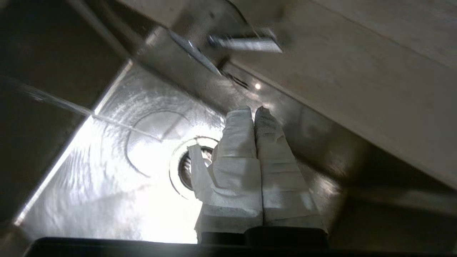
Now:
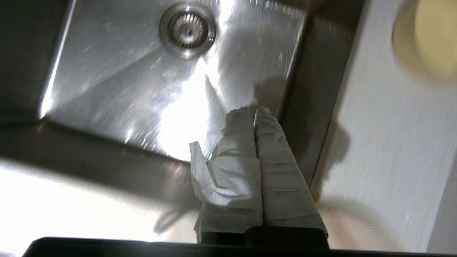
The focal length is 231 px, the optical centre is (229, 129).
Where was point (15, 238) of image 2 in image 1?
out of view
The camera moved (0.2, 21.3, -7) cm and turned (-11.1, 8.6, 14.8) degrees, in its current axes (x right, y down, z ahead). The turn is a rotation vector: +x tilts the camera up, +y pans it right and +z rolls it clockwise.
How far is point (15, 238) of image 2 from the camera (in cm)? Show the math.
In image 1: out of view, so can't triangulate
Depth ≈ 25.4 cm
